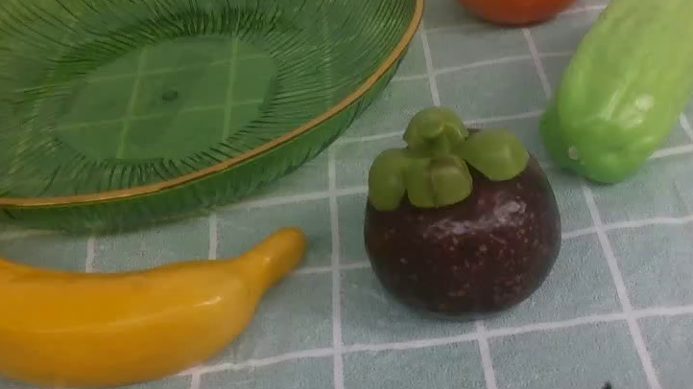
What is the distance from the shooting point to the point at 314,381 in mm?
278

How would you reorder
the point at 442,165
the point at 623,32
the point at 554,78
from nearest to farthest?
the point at 442,165 → the point at 623,32 → the point at 554,78

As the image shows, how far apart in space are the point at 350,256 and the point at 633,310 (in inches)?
3.98

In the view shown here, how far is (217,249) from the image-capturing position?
335 mm

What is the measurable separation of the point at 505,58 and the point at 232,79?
13.2 centimetres

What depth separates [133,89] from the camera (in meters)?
0.437

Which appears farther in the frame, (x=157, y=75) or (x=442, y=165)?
(x=157, y=75)

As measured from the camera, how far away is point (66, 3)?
479 mm

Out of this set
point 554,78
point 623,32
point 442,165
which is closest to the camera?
point 442,165

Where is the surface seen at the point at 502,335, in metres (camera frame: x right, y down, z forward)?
(0.051, 0.046, 0.280)

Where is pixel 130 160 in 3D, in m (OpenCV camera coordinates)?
(-0.096, -0.015, 0.390)

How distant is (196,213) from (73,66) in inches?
6.11

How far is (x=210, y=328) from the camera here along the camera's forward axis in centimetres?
27.9

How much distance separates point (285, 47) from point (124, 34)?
3.79 inches

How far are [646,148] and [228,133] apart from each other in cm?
18.2

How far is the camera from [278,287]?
0.313 metres

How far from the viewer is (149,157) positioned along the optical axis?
391 mm

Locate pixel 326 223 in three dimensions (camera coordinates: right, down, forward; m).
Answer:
(-0.008, 0.011, 0.335)

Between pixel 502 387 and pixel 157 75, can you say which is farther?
pixel 157 75

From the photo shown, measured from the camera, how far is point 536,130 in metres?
0.360

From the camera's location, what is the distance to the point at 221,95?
42.1 centimetres

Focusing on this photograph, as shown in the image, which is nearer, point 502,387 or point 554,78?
point 502,387

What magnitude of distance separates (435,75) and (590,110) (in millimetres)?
114
